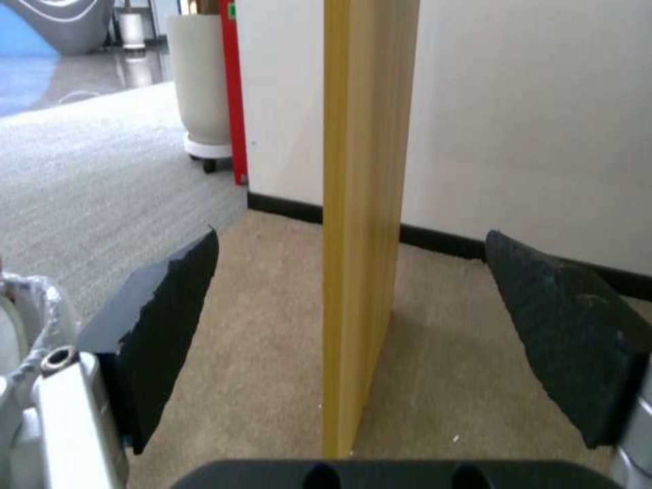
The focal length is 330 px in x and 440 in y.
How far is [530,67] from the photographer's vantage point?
767 mm

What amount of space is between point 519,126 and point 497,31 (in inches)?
7.17

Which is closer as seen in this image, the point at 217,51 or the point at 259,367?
the point at 259,367

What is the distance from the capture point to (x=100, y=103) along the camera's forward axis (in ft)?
8.425

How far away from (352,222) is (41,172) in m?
1.748

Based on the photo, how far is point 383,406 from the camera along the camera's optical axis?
614 mm

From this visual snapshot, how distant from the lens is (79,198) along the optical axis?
127.9cm

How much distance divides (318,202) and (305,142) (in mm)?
156

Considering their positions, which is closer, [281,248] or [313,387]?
[313,387]

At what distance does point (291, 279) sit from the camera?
90.8 centimetres

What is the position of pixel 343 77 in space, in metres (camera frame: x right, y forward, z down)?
(0.014, 0.283, -0.111)

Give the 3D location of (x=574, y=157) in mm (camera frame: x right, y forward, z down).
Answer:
(603, 792, -165)

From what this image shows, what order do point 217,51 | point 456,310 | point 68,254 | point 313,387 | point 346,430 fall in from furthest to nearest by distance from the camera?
point 217,51, point 68,254, point 456,310, point 313,387, point 346,430

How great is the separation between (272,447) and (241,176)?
3.238 feet

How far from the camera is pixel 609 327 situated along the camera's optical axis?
0.073m

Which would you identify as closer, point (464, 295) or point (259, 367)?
point (259, 367)

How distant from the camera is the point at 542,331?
0.304ft

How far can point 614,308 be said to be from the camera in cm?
7.8

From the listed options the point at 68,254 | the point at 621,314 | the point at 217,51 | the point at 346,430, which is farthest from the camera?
the point at 217,51

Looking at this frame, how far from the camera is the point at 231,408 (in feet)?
2.014

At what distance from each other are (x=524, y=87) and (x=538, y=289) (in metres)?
0.860

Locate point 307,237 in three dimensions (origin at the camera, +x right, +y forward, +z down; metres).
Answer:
(-0.067, 1.077, -0.023)

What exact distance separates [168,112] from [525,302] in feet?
8.917
